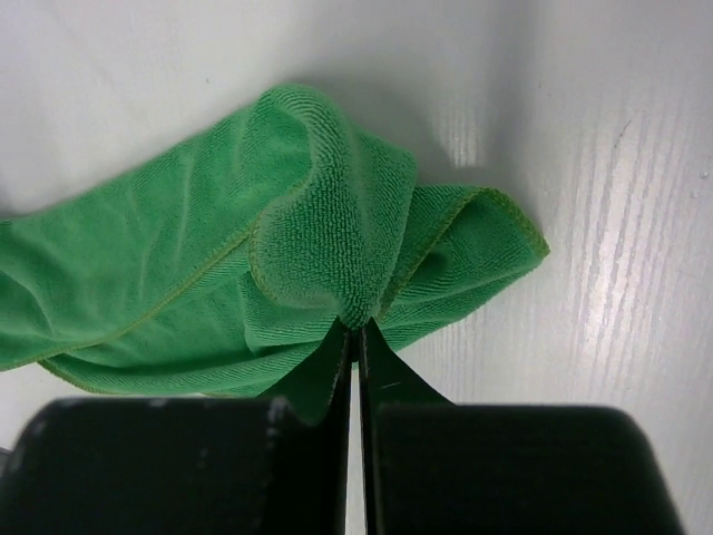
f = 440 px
Operator: For my depth test, please say which of the point at x=667, y=40 and the green towel at x=224, y=256 is the farther object. Format: JSON
Robot: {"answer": "green towel at x=224, y=256"}
Operator: For my depth test, please say which of the point at x=113, y=245 and the point at x=655, y=366 is the farther object. Format: JSON
Robot: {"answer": "point at x=113, y=245"}
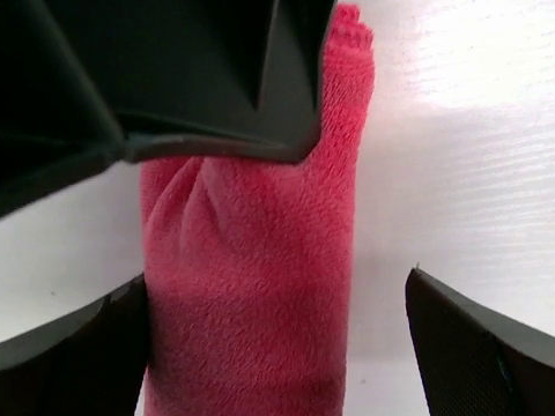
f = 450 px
Operator: For my depth test, please say which of the point at x=177, y=108 and the pink-red towel at x=246, y=326 is the farther object. Format: JSON
Robot: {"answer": "pink-red towel at x=246, y=326"}
